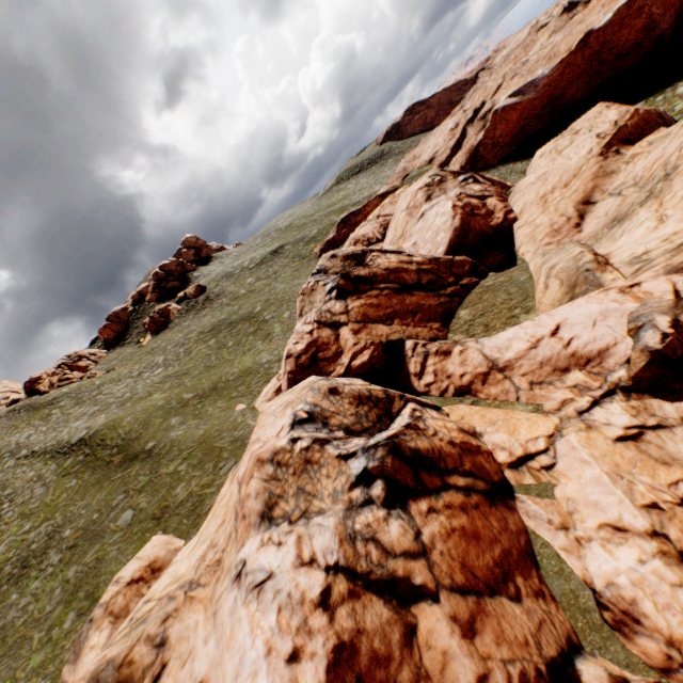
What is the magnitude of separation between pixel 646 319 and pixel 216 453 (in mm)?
25203

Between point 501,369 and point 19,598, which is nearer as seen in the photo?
point 501,369

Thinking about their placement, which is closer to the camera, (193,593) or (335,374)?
(193,593)

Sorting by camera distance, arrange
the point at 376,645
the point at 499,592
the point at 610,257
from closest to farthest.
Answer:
1. the point at 376,645
2. the point at 499,592
3. the point at 610,257

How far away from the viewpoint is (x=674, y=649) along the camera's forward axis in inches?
326

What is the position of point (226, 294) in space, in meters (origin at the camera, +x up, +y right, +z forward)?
(7.89, -19.06, 56.75)

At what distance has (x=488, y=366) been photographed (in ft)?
58.5

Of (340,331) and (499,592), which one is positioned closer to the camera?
(499,592)

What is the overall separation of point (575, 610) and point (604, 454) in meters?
5.12

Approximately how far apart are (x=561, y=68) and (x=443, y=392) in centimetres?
4266

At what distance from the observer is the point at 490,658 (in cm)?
806

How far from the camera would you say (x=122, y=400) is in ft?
128

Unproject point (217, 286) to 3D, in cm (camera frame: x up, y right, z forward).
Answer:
(972, -2198, 6038)

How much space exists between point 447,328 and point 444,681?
1815cm

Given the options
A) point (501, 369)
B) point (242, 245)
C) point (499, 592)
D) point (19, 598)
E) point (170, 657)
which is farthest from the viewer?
point (242, 245)

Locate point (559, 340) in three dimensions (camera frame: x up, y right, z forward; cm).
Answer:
(2, 1018, 1593)

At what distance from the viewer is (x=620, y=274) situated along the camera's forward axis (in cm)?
1688

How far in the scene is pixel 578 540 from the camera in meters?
10.9

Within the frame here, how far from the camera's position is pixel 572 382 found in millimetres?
14922

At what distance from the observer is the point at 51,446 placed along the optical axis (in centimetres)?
3500

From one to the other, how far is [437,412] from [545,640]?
29.3ft

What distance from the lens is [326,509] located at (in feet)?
35.9

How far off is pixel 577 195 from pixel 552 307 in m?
11.3
